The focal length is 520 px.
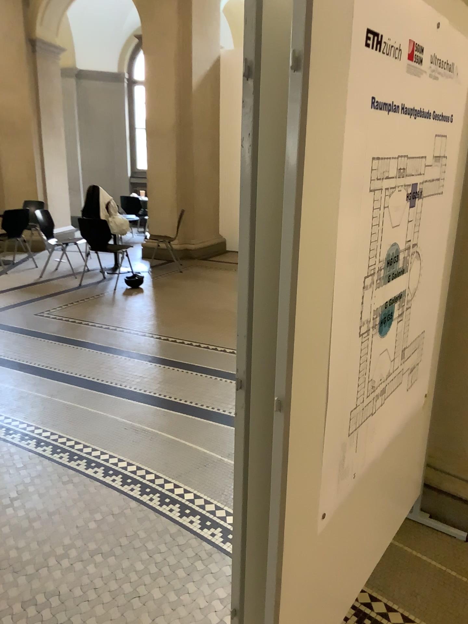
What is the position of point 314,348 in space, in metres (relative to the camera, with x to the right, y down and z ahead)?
(0.16, 0.08, 1.07)

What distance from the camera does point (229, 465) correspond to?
8.64 ft

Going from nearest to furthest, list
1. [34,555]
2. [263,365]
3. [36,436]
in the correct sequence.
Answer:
[263,365] < [34,555] < [36,436]

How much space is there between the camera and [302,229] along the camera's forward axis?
0.91 metres

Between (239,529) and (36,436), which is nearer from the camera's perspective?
(239,529)

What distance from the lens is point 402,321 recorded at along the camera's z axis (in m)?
1.55

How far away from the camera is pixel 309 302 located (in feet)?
3.29

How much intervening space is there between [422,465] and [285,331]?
1.58 m

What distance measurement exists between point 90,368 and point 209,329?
122cm

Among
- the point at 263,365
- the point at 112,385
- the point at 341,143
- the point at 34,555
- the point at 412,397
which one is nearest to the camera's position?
the point at 341,143

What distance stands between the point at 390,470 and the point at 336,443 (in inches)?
24.2

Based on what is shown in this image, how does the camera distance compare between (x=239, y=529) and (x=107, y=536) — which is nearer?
(x=239, y=529)

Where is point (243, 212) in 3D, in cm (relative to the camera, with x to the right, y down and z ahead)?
(2, -18, 98)

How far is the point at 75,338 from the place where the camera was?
4.40 m

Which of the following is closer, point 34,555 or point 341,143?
point 341,143

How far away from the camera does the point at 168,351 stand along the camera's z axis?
13.7 ft

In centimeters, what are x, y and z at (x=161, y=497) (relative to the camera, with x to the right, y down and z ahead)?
(-34, 85, 238)

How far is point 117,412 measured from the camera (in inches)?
125

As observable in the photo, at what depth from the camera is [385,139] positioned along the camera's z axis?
118 cm

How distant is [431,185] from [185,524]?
5.39ft

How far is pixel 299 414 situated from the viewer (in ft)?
3.52

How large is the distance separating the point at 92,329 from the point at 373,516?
3435mm

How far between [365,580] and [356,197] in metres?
1.43
